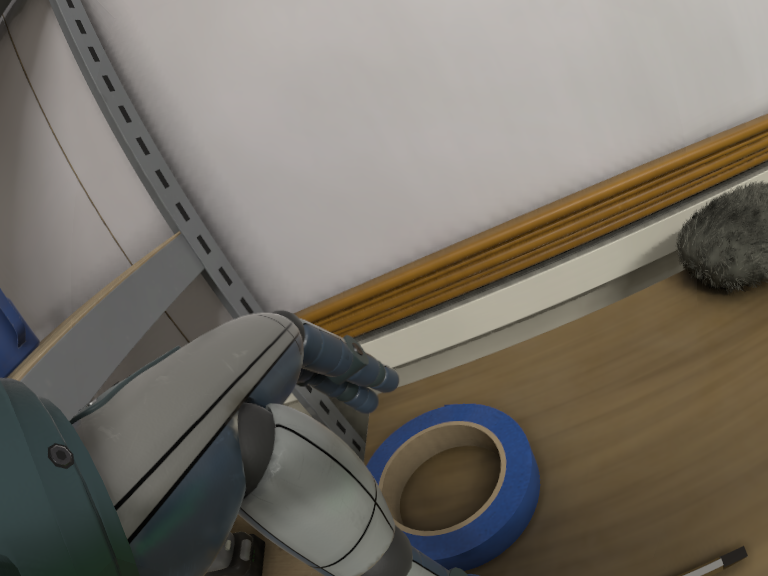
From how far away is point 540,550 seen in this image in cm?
16.9

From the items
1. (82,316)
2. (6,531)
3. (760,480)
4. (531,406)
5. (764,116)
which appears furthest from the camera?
(764,116)

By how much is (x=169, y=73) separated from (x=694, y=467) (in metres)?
0.516

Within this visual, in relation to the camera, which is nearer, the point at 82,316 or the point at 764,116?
the point at 82,316

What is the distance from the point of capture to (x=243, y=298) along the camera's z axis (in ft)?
1.264

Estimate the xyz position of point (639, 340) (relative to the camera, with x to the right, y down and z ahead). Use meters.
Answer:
(0.187, 0.038, 0.249)

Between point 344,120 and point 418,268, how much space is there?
0.519 ft

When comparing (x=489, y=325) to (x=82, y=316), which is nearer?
(x=82, y=316)

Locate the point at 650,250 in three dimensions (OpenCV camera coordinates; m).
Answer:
(0.281, -0.040, 0.355)

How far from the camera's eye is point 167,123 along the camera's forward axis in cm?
34.1

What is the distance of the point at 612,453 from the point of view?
0.194m

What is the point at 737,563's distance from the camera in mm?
100

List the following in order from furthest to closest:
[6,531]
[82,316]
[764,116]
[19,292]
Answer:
[19,292] → [764,116] → [82,316] → [6,531]

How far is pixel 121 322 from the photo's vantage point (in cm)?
23.6

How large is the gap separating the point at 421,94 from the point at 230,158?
0.631ft

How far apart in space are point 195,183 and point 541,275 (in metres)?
0.365

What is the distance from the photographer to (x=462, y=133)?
0.338 meters

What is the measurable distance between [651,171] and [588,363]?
0.216m

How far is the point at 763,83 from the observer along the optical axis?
0.866 ft

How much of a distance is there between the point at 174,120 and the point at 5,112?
0.300 metres

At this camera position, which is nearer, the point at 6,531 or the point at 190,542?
the point at 6,531

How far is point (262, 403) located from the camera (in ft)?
0.286

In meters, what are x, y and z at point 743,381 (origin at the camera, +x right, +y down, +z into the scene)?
(0.223, 0.058, 0.171)
